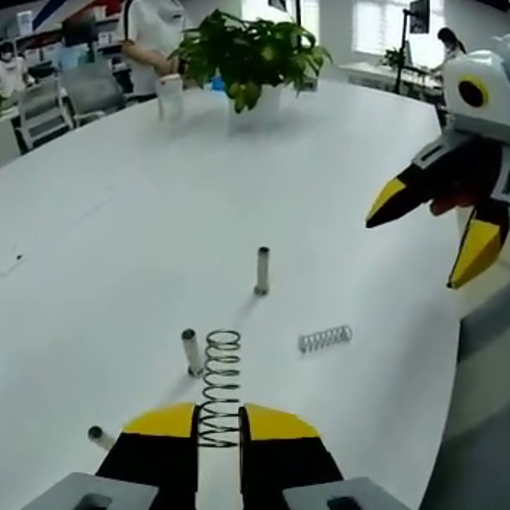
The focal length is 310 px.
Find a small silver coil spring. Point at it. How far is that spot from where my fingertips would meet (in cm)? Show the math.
Where the fingertips would meet: pixel (233, 409), depth ≈ 11.6 cm
Small silver coil spring: pixel (221, 404), depth ≈ 23.9 cm
Forward = object depth − fingertip depth = 23.9 − 11.6 = 12.3 cm
Right of the fingertips ≈ -0.6 cm
Down from the fingertips ≈ 5.8 cm
Straight-line distance = √(forward² + right² + down²) = √(12.3² + (-0.6)² + 5.8²) = 13.6 cm
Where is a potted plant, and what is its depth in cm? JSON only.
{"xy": [256, 55], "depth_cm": 58.4}
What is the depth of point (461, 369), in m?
0.261
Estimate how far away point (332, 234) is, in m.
0.401
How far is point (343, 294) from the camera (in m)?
0.321
